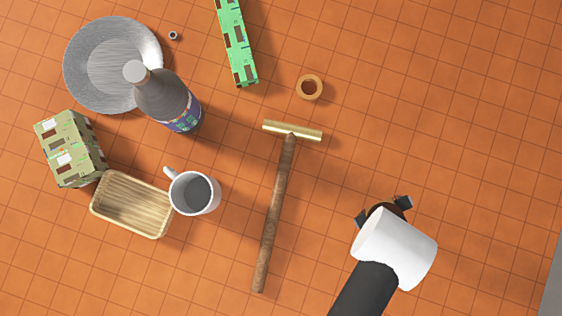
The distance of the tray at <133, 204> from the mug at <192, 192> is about 4.5in.
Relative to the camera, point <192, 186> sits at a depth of 33.8in.
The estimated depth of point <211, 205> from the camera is 30.9in.
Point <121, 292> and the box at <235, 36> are 20.3in apart.
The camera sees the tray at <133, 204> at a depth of 33.8in.
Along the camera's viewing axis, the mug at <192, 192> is 33.8in out.
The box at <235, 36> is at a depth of 33.5in.
